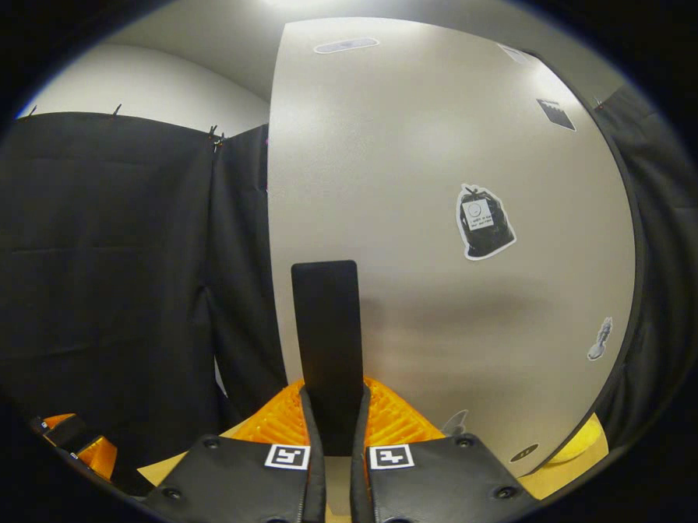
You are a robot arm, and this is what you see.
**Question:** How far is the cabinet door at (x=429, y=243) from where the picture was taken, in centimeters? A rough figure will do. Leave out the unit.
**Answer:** 15

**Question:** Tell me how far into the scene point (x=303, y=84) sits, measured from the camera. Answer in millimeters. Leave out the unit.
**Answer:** 174

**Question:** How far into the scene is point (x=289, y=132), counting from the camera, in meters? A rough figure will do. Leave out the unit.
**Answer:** 0.18

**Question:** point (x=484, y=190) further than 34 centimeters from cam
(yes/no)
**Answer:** No

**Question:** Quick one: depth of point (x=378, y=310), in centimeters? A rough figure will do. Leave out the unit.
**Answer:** 16

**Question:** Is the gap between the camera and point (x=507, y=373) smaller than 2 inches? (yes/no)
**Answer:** No

